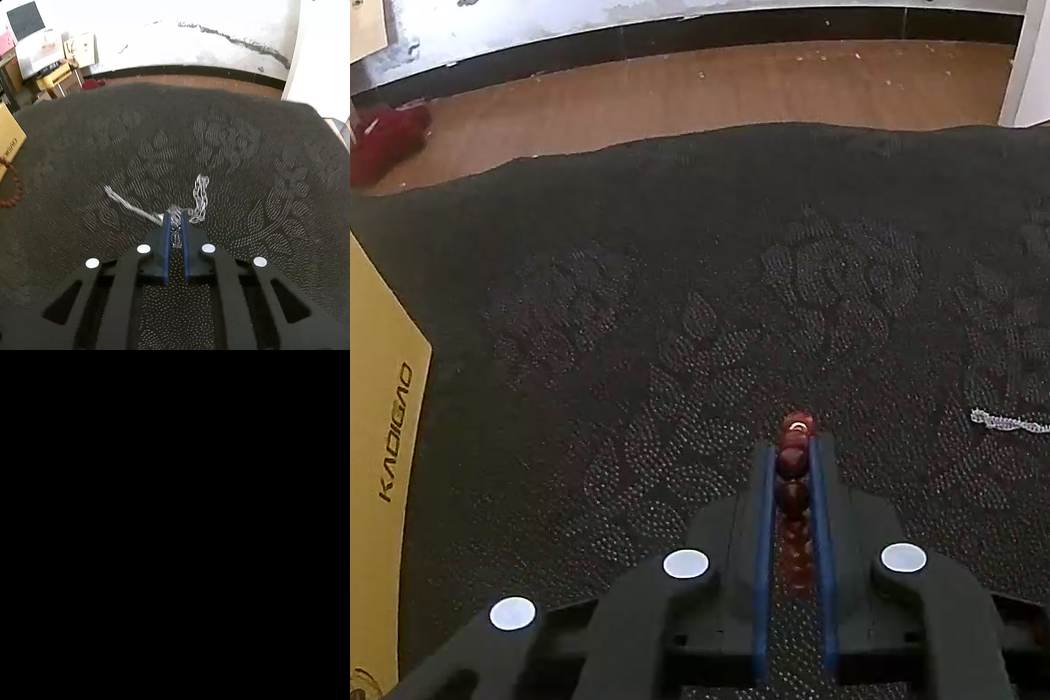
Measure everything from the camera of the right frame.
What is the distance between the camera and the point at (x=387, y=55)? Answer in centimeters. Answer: Approximately 128.8 cm
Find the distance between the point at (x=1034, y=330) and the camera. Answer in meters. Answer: Approximately 0.261 m
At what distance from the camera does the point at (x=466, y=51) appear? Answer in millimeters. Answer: Approximately 1329 mm
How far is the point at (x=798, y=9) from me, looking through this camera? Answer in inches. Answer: Approximately 50.6 in
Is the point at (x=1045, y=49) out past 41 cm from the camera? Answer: Yes
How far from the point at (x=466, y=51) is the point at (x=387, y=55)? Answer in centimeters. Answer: Approximately 26.6 cm
